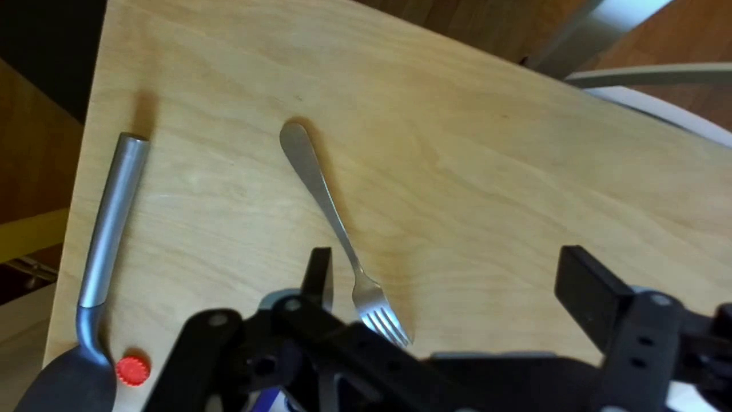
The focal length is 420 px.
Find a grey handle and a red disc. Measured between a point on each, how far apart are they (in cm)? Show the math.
Grey handle: pixel (114, 220), depth ≈ 36.0 cm
Red disc: pixel (133, 370), depth ≈ 41.6 cm
Offset in the image plane ≈ 15.1 cm
Depth offset = 41.6 - 36.0 = 5.6 cm
Straight-line distance = √(offset in the image plane² + depth offset²) = √(15.1² + 5.6²) = 16.1 cm
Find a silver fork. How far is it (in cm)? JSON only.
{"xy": [323, 197], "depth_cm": 34.2}
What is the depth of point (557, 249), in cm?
32.5
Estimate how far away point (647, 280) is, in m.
0.319
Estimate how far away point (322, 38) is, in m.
0.317
